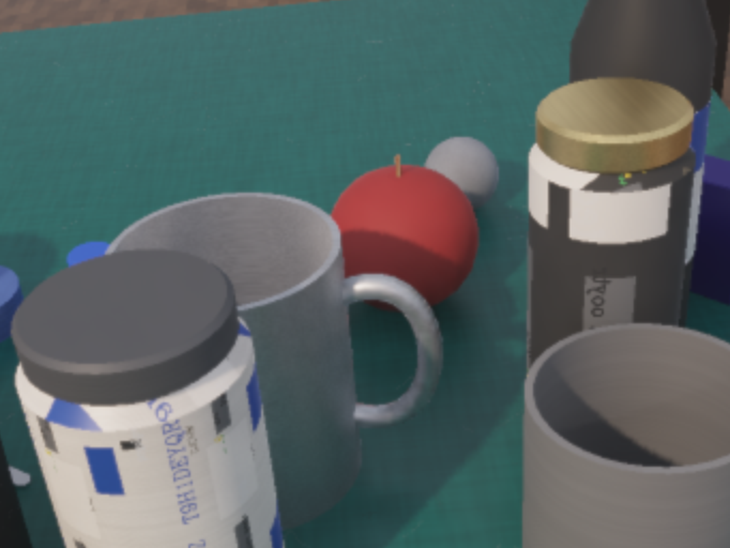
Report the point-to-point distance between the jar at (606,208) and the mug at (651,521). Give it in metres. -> 0.116
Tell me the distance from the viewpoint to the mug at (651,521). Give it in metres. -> 0.368
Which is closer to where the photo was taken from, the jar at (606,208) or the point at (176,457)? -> point at (176,457)
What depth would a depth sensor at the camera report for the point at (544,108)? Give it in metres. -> 0.436
